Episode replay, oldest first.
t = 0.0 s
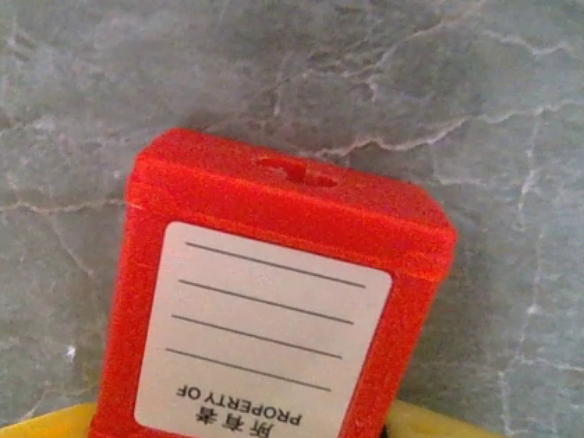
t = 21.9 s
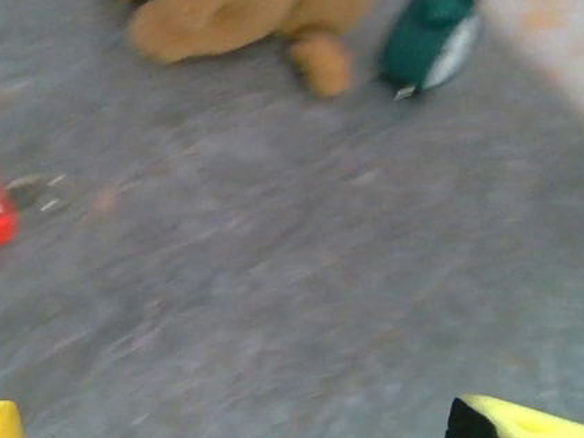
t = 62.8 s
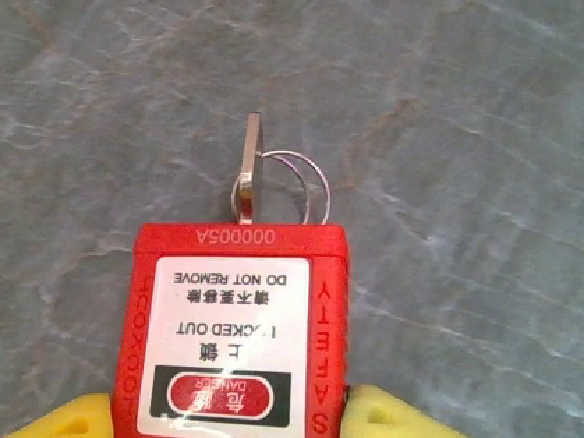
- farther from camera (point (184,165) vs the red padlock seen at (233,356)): Point (184,165)
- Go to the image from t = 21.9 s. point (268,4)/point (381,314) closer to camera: Point (381,314)
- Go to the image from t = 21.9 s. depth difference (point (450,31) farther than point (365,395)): 0.17 meters
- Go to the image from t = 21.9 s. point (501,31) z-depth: 0.72 meters
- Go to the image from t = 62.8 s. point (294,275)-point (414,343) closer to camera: Point (294,275)
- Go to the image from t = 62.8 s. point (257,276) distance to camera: 0.09 meters
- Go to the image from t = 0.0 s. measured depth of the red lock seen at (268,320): 0.07 meters
